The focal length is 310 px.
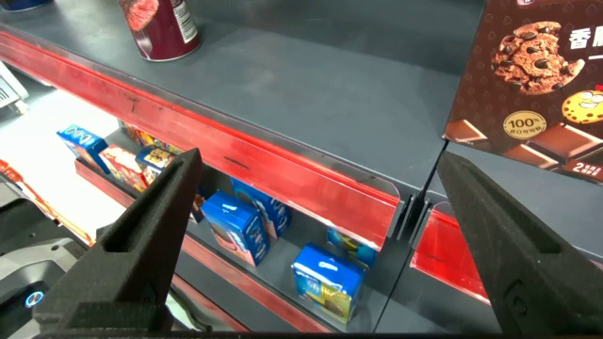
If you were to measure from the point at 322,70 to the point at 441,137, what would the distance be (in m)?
0.128

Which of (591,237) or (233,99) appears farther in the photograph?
(233,99)

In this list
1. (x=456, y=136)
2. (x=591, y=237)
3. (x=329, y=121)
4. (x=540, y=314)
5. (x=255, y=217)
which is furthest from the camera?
(x=255, y=217)

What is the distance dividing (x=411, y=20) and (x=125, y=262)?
37.2cm

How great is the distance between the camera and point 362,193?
0.200m

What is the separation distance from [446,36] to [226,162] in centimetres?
25.6

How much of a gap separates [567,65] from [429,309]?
473mm

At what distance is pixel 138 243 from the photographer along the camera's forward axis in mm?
76

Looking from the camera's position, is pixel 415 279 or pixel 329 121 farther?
pixel 415 279

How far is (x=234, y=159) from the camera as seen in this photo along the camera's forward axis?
258 millimetres

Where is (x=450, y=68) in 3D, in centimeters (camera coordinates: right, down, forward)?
(13.5, -9.1, 27.4)

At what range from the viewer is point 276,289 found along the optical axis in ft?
1.829

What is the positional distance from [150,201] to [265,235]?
50.2 centimetres

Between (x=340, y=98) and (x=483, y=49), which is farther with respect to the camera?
(x=340, y=98)

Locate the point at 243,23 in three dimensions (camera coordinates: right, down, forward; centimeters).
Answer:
(-6.9, -17.8, 37.2)

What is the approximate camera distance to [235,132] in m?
0.250

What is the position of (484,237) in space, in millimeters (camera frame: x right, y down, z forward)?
(56, 21, 92)

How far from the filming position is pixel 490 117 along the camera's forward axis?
0.181m

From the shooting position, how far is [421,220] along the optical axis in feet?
0.603

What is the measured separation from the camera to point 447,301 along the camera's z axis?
51.5 centimetres

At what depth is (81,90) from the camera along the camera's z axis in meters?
0.359

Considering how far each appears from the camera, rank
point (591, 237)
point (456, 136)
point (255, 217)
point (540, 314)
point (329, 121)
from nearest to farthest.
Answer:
point (540, 314) → point (591, 237) → point (456, 136) → point (329, 121) → point (255, 217)

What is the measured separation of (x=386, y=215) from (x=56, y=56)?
1.396 feet
